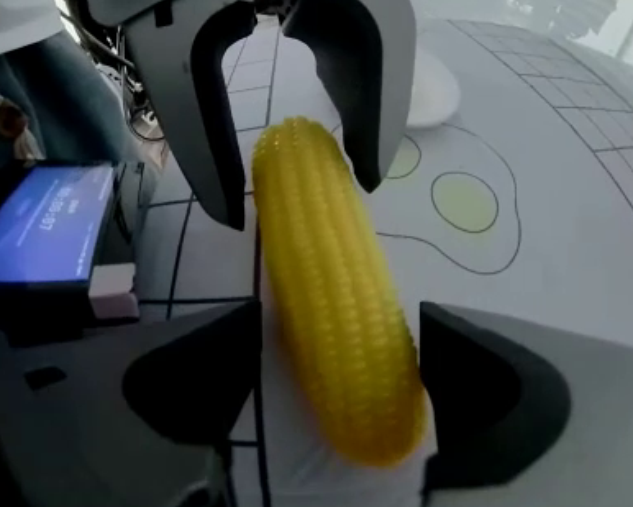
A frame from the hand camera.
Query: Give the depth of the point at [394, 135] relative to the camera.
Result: 3.7 inches
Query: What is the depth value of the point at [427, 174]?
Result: 5.7 inches
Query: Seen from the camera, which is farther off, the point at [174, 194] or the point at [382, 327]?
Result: the point at [174, 194]
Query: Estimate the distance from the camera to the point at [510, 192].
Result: 5.2 inches
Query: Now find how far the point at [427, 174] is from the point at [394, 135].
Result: 2.5 inches
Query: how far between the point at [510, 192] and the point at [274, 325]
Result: 6.5 inches
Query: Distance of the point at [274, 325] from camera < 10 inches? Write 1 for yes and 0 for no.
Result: 1
